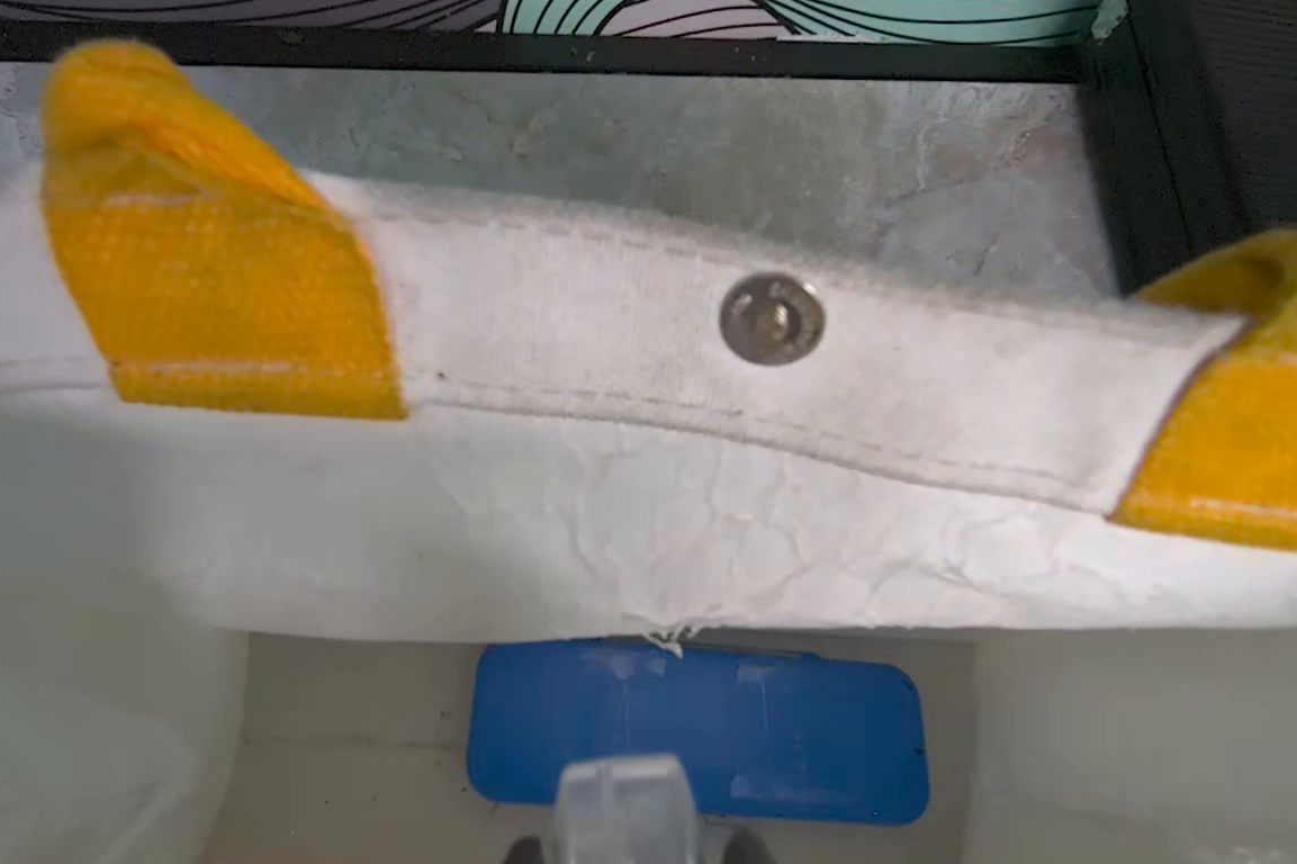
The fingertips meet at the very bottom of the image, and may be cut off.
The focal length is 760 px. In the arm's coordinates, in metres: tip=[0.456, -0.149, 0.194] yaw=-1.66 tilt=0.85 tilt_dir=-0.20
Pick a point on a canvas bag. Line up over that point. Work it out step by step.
Canvas bag: at (621, 485)
Spot straight below the gripper: (636, 856)
Offset right in the image ≈ -0.002 m
Offset up in the image ≈ 0.046 m
Image right, in the arm's axes = (cos(yaw), sin(yaw)) = (cos(-1.66), sin(-1.66)) = (-0.089, -0.996)
Image up, in the arm's axes = (-sin(yaw), cos(yaw)) = (0.996, -0.089)
Move = offset right · image right + offset up · image up = -0.002 · (-0.089, -0.996) + 0.046 · (0.996, -0.089) = (0.046, -0.002) m
New position = tip + move = (0.456, -0.149) + (0.046, -0.002) = (0.502, -0.151) m
Length of the move = √(0.046² + (-0.002)²) = 0.046 m
Lined up to begin with (within 0.02 m)? 0.046 ≥ 0.02, so no
